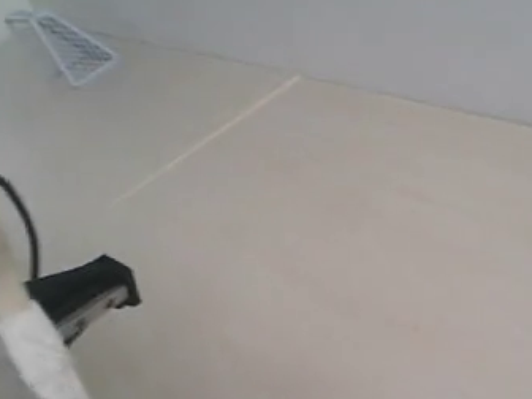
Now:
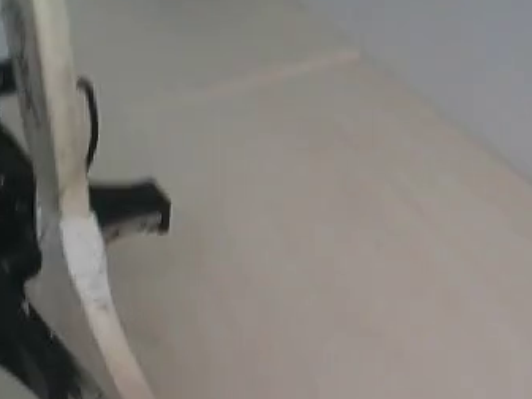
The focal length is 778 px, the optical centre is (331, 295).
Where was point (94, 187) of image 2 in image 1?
[36, 280]
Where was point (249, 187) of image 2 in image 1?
[226, 234]
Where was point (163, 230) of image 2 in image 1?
[134, 303]
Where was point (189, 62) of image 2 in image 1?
[129, 139]
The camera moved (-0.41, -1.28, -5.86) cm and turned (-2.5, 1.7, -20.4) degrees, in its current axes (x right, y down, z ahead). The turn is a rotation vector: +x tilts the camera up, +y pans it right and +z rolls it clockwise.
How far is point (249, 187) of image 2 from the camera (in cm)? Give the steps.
In image 1: (226, 234)
Lens distortion: small
Corrected for the turn = (226, 234) rotated by (2.5, -1.7, 20.4) degrees = (236, 163)
Shift in y = 163 - 187 = -24 px
Pixels from centre = 163 - 295 = -132 px
Depth = (focal length * move down - pixels from centre * move ahead) / shift = (778 * (-1.28) - (-132) * (-5.86)) / (-24) = (-995.84 - 773.52) / (-24) = -1769.36 / (-24) = 73.7 cm
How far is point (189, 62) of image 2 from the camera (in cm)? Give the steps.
In image 1: (129, 139)
Lens distortion: small
Corrected for the turn = (129, 139) rotated by (2.5, -1.7, 20.4) degrees = (177, 37)
Shift in y = 37 - 62 = -25 px
Pixels from centre = 37 - 295 = -258 px
Depth = (focal length * move down - pixels from centre * move ahead) / shift = (778 * (-1.28) - (-258) * (-5.86)) / (-25) = (-995.84 - 1511.88) / (-25) = -2507.72 / (-25) = 100.3 cm
